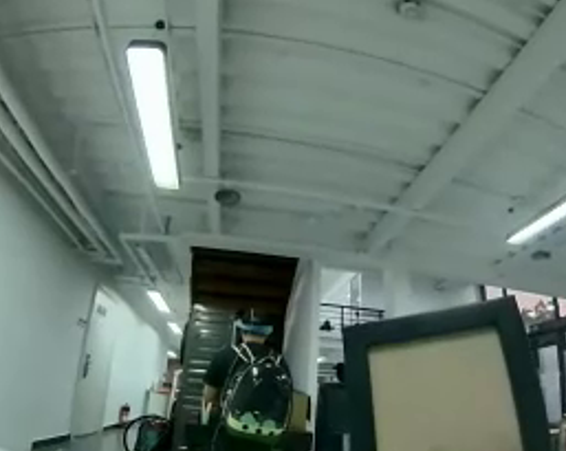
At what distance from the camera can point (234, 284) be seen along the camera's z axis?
13.453 ft

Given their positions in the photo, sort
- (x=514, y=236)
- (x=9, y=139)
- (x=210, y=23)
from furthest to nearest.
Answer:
(x=514, y=236) → (x=9, y=139) → (x=210, y=23)

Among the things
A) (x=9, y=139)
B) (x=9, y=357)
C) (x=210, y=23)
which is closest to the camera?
(x=210, y=23)

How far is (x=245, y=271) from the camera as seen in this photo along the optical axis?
401.5cm

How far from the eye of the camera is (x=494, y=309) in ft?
0.555

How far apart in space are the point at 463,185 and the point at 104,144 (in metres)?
2.972

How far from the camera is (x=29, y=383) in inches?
92.95

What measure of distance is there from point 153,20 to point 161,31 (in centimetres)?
7.8

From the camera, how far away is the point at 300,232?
358.7 centimetres

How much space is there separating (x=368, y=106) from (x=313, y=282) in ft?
6.644

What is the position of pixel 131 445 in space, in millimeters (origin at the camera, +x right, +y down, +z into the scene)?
(-1791, 2482, 3070)

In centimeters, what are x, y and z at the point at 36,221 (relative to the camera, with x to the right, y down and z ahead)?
(-220.2, -13.5, 262.1)

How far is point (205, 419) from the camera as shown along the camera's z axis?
2301mm

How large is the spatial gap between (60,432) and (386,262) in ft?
13.772

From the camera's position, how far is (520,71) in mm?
1680

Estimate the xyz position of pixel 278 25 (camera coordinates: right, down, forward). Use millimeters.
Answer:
(-18, -1076, 1729)

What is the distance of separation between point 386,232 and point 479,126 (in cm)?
144.0

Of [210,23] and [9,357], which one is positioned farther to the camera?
[9,357]

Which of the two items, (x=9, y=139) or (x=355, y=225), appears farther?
(x=355, y=225)

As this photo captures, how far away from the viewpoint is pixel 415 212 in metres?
2.800

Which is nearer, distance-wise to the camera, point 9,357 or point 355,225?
point 9,357

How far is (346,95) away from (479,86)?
82.8 centimetres

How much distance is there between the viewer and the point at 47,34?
1657mm
